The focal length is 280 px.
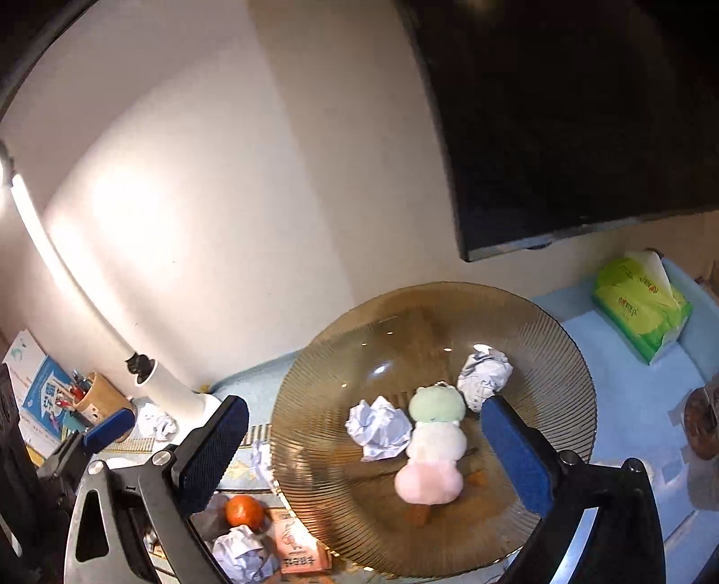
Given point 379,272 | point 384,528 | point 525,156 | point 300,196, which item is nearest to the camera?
point 525,156

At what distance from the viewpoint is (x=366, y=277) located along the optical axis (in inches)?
11.79

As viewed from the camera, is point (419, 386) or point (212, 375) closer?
point (419, 386)

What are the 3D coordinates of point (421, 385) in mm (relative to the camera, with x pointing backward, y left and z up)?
(-285, -63, -70)

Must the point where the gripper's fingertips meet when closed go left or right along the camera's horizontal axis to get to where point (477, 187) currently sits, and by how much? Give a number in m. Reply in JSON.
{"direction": "right", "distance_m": 0.065}

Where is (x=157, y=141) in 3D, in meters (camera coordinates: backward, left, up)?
(-0.166, 0.194, 0.169)

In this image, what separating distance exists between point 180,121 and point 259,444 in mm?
350

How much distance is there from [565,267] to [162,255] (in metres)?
0.513

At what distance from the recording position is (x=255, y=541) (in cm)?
19.0

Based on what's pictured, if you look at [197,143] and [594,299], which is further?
[594,299]

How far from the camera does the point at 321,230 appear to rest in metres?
0.259

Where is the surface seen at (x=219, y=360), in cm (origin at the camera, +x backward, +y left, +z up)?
(-36.0, 20.5, -5.8)

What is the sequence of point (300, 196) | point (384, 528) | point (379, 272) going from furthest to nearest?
point (379, 272) → point (300, 196) → point (384, 528)

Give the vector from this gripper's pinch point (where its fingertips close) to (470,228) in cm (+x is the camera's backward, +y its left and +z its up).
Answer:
(-2.5, -6.5, 9.2)

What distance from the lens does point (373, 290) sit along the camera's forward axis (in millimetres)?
311

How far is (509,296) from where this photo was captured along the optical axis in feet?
0.820

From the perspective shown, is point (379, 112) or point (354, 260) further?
point (354, 260)

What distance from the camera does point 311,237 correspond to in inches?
10.35

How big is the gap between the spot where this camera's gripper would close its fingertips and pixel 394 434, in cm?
12.9

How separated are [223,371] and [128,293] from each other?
18.4 centimetres

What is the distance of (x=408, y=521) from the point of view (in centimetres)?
18.4

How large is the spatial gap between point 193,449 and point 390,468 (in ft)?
0.668

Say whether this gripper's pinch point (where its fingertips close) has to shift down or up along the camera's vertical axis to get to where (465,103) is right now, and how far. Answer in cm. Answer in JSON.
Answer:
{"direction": "up", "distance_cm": 14.9}

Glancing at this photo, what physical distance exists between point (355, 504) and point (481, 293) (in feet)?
0.780

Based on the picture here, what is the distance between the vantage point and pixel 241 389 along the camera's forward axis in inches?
14.11

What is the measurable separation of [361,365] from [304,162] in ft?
0.729

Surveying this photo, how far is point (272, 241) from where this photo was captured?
26.0 cm
